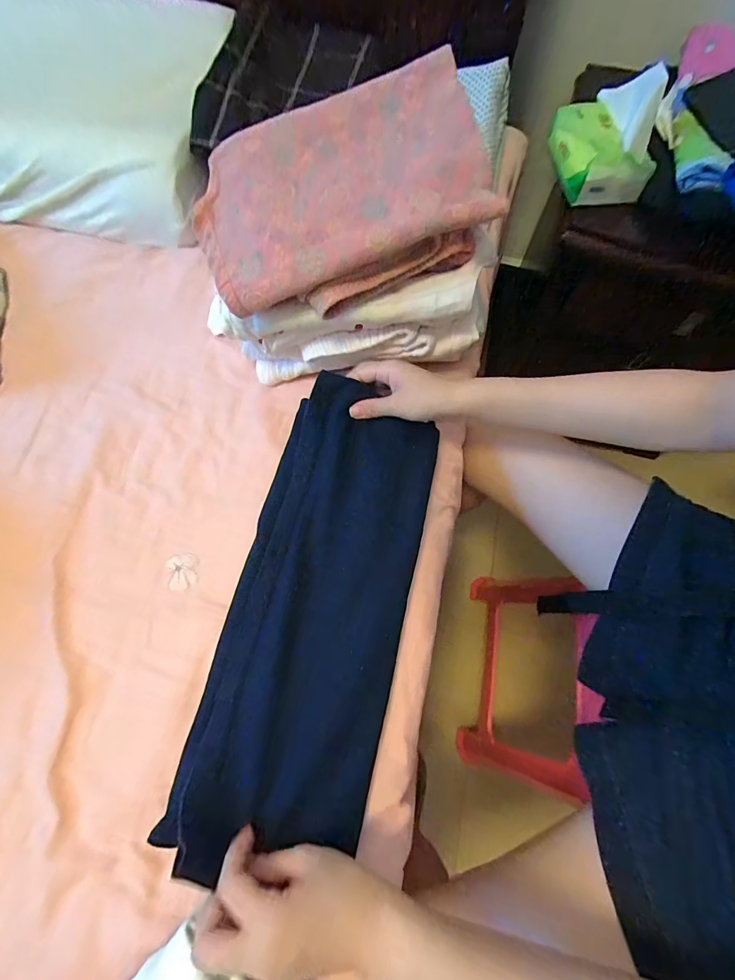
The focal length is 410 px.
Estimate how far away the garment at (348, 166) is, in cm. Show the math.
Edges: (204, 253), (483, 136)
Real span ≈ 28.0 cm
Span in pixels = √((483 - 204)² + (253 - 136)²) = 303 px
Distance = focal length · real span / span in pixels = 410 · 28.0 / 303 = 37.9 cm
